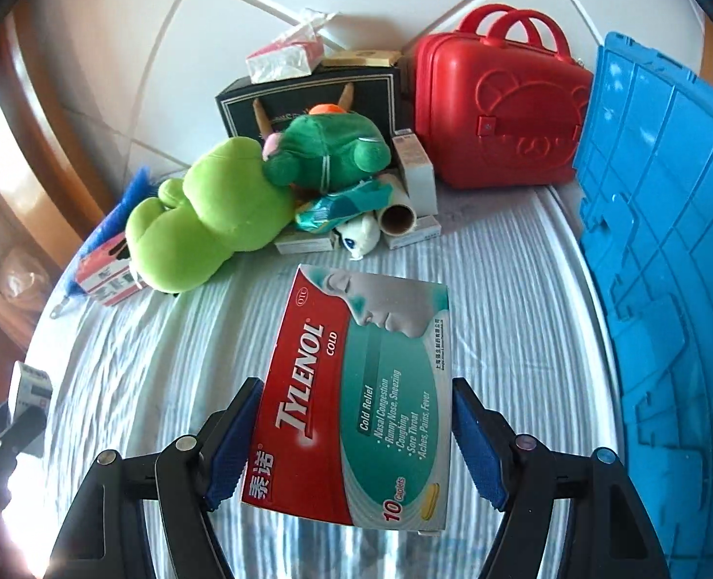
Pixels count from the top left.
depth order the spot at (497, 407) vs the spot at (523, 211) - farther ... the spot at (523, 211)
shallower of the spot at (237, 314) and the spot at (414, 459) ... the spot at (414, 459)
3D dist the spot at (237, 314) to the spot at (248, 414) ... 26.5cm
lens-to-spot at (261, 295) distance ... 34.6cm
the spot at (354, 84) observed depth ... 35.0cm
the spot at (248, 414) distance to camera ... 8.9cm
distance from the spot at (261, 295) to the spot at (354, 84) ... 31.4cm
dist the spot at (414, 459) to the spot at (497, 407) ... 20.2cm
